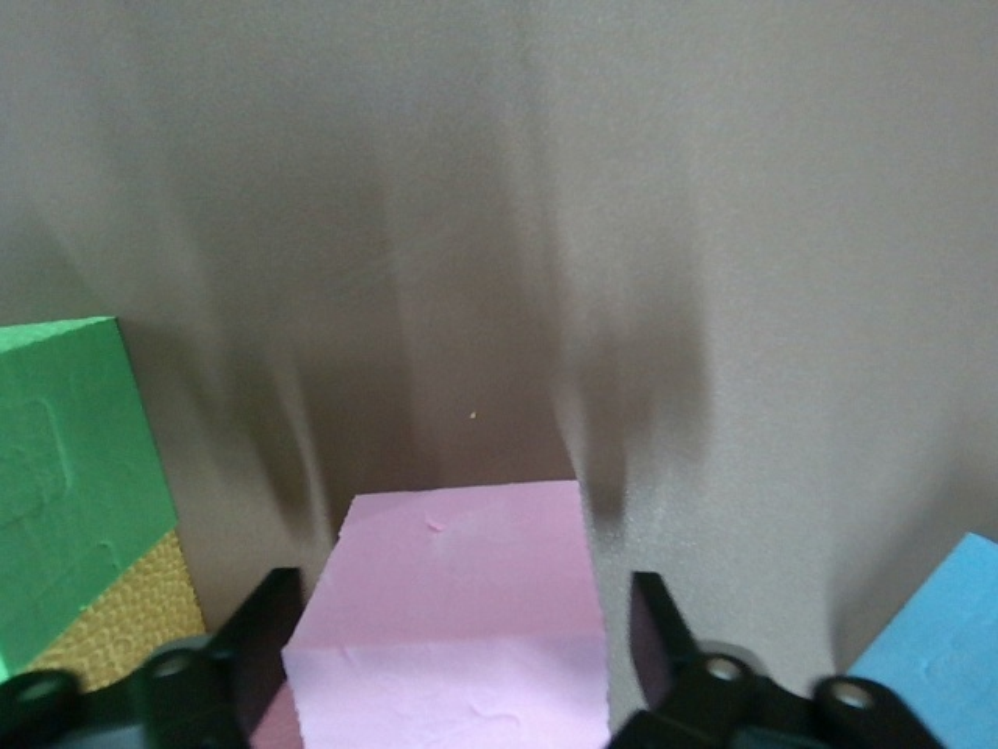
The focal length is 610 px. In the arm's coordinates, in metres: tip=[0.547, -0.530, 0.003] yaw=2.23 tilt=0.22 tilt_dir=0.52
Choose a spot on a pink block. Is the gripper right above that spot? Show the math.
Pink block: at (448, 632)
Where the gripper would land: (469, 583)
Gap right in the picture ≈ 0.002 m
Gap up in the picture ≈ 0.032 m, after correcting for the viewing angle (in raw pixels, the point is below the landing spot)
Picture right, in the arm's axes = (cos(yaw), sin(yaw)) = (cos(2.23), sin(2.23)) = (-0.612, 0.790)
Picture up, in the arm's axes = (-sin(yaw), cos(yaw)) = (-0.790, -0.612)
Move = gap right × picture right + gap up × picture up = 0.002 × (-0.612, 0.790) + 0.032 × (-0.790, -0.612) = (-0.027, -0.018) m
Target = tip + move = (0.547, -0.530) + (-0.027, -0.018) = (0.520, -0.548) m
Length of the move = √((-0.027)² + (-0.018)²) = 0.032 m
Lined up (within 0.02 m)? 0.032 ≥ 0.02, so no
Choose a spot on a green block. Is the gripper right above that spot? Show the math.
Green block: at (84, 495)
Where the gripper would land: (469, 583)
Gap right in the picture ≈ -0.087 m
Gap up in the picture ≈ 0.042 m
Picture right, in the arm's axes = (cos(yaw), sin(yaw)) = (cos(2.23), sin(2.23)) = (-0.612, 0.790)
Picture up, in the arm's axes = (-sin(yaw), cos(yaw)) = (-0.790, -0.612)
Move = gap right × picture right + gap up × picture up = -0.087 × (-0.612, 0.790) + 0.042 × (-0.790, -0.612) = (0.020, -0.094) m
Target = tip + move = (0.547, -0.530) + (0.020, -0.094) = (0.567, -0.624) m
Length of the move = √(0.020² + (-0.094)²) = 0.096 m
Lined up (within 0.02 m)? 0.096 ≥ 0.02, so no
